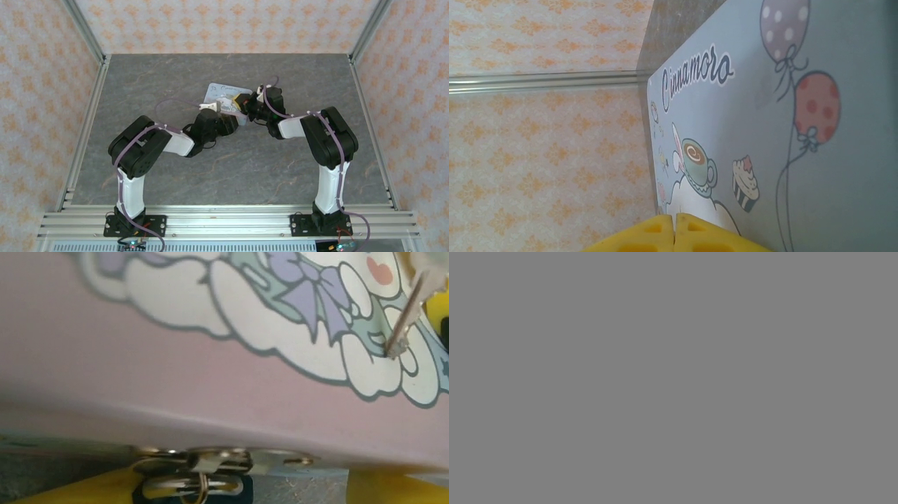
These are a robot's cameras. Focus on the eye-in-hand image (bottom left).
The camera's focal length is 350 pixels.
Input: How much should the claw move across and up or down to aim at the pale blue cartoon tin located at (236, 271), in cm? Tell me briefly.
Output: I'd say 0.2 centimetres to the left and 6.1 centimetres up.
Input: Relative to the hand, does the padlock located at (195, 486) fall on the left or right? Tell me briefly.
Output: Hmm, left.
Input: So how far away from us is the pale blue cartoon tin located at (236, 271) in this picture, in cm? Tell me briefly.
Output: Depth: 4.7 centimetres.
